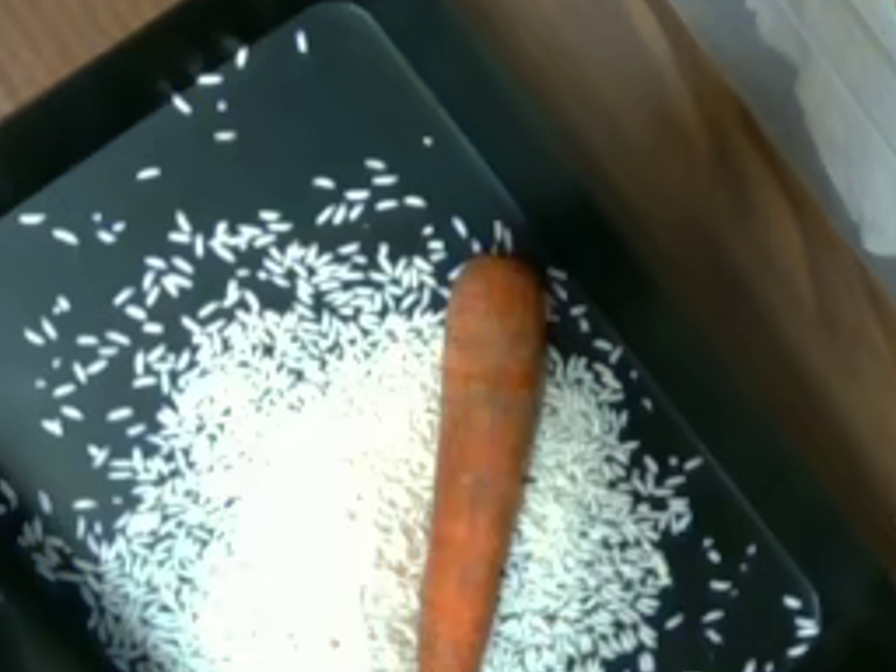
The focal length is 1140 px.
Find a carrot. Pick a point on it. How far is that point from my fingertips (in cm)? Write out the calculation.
Where the fingertips would meet: pixel (541, 639), depth ~ 9.5 cm
Carrot: pixel (495, 320), depth ~ 31.1 cm
Forward = object depth - fingertip depth = 31.1 - 9.5 = 21.6 cm
Right of the fingertips ~ -1.5 cm
Down from the fingertips ~ -1.1 cm
Straight-line distance = sqrt(forward**2 + right**2 + down**2) = sqrt(21.6**2 + (-1.5)**2 + (-1.1)**2) = 21.7 cm
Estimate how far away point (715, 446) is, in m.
0.347
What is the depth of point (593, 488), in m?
0.337
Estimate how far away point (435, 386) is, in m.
0.330
